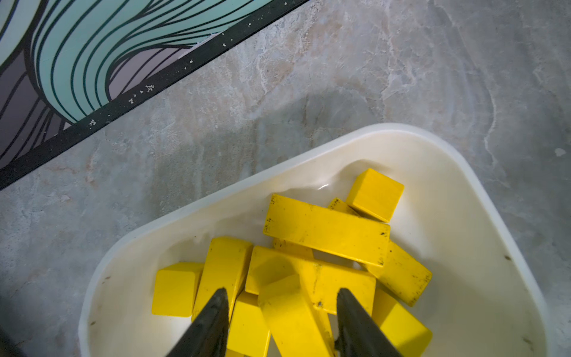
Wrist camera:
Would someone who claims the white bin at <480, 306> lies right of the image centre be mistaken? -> No.
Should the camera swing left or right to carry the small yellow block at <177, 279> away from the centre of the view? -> Right.
